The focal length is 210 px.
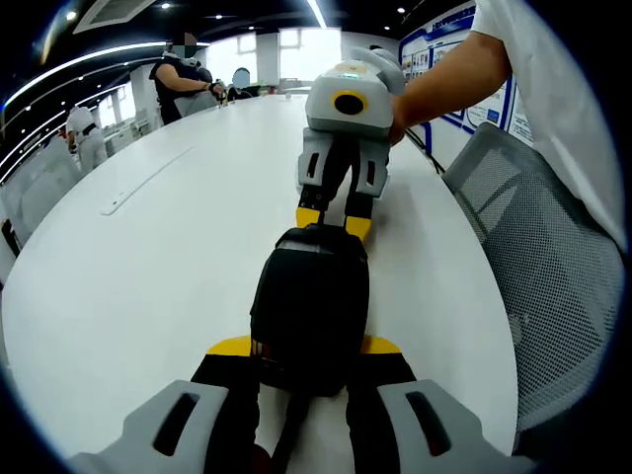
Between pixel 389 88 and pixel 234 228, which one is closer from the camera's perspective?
pixel 389 88

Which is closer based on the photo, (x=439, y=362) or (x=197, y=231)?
(x=439, y=362)

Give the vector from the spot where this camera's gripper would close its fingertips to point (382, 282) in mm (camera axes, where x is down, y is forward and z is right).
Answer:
(-23, 56, 56)

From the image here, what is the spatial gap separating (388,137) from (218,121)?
76.0cm

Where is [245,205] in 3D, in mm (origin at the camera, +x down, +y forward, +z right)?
(-44, 246, -83)

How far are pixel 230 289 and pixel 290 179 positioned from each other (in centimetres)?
19.2

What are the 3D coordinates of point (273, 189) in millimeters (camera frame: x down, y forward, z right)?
(-71, 275, -54)

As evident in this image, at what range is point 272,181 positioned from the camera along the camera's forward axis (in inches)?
11.47

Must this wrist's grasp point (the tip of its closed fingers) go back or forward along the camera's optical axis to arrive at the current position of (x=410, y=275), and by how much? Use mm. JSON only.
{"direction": "forward", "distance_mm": 62}

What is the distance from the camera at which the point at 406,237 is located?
0.701 feet

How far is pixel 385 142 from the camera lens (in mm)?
179

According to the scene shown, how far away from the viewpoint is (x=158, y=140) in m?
0.565

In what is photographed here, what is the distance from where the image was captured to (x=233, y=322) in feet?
0.461

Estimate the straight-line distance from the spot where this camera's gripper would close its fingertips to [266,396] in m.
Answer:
0.053

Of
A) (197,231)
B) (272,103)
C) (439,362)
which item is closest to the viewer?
(439,362)

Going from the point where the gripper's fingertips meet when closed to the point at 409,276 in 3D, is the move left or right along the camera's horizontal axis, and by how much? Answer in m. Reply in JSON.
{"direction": "right", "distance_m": 0.085}

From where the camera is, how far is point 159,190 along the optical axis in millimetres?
283

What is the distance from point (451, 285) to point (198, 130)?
802 millimetres

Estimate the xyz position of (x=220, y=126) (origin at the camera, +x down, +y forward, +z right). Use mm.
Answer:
(-392, 587, -316)

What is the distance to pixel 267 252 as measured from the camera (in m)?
0.193

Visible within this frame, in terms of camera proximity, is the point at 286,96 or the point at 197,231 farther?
the point at 286,96

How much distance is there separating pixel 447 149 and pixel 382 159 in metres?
2.641

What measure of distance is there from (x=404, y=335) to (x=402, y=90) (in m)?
0.202

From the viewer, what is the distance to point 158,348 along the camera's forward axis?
114mm

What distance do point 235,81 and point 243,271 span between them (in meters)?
2.338

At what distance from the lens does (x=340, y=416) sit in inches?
3.75

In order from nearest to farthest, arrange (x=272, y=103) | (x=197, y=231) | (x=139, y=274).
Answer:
(x=139, y=274), (x=197, y=231), (x=272, y=103)
